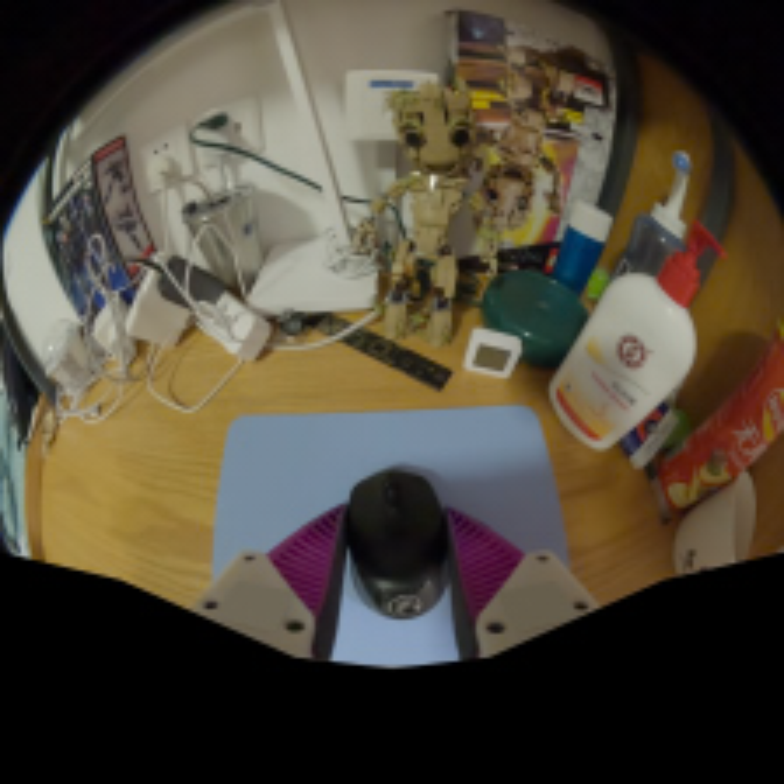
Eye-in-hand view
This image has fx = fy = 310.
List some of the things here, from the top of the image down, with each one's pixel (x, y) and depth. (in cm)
- blue bottle with white cap: [589, 225], 23.2 cm
- green round container: [544, 313], 26.5 cm
- white power adapter: [155, 320], 25.4 cm
- white power adapter: [239, 330], 25.2 cm
- white lotion pump bottle: [638, 341], 14.0 cm
- black ruler: [365, 341], 28.9 cm
- small white digital thermometer: [495, 355], 24.9 cm
- blue mouse pad: [488, 463], 22.1 cm

